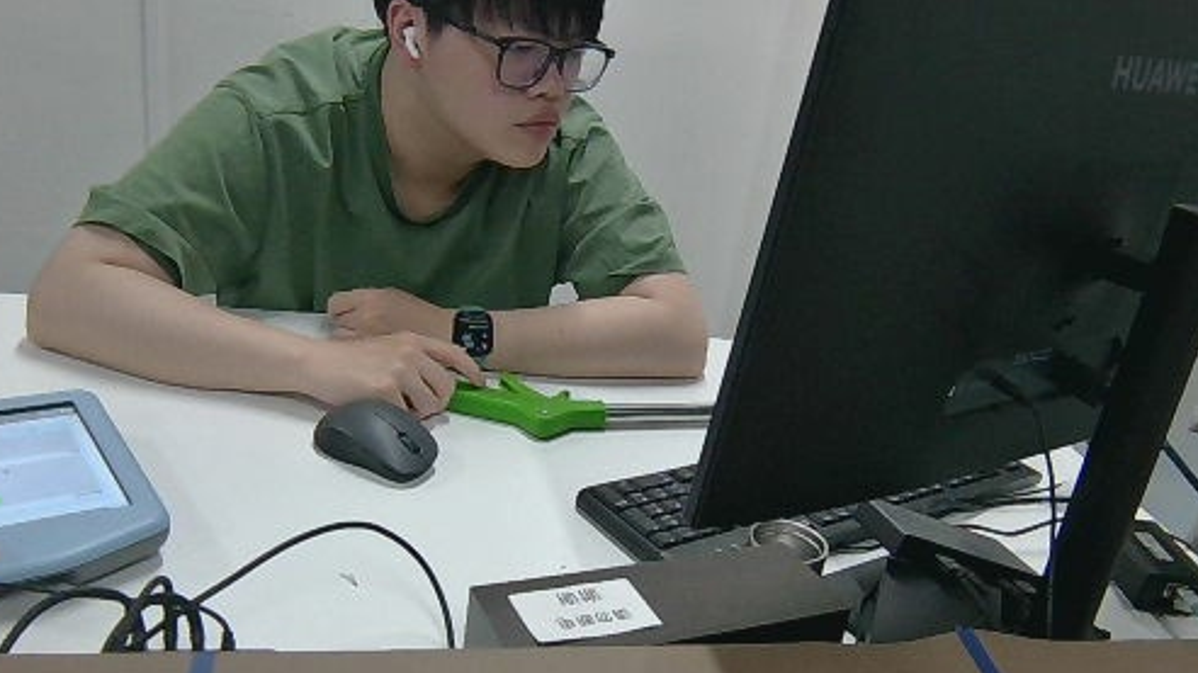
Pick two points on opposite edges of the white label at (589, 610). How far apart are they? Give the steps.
True size: about 7.5 cm
Edges: (523, 620), (644, 602)
Size in the image = sqrt((644 - 523)^2 + (620 - 602)^2) = 122 px
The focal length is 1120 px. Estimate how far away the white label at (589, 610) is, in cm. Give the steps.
Depth = focal length * true size / size in the image = 1120 * 7.5 / 122 = 68.9 cm
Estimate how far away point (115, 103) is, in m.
2.120
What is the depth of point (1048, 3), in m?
0.561
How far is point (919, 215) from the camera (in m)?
0.584
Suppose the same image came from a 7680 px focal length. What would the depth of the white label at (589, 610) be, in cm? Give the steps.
Depth = focal length * true size / size in the image = 7680 * 7.5 / 122 = 472.1 cm
